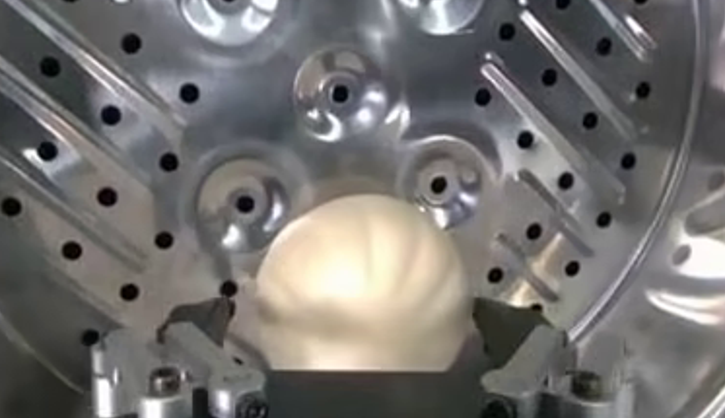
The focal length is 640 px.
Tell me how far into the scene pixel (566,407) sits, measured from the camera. Around 15.5 cm
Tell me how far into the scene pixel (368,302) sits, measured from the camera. Around 23.1 cm
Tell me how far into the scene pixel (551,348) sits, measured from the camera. Around 17.5 cm
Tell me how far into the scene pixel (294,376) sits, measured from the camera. Around 16.9 cm
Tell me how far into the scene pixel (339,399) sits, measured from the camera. Around 15.9 cm
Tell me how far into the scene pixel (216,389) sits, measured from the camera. Around 15.0 cm
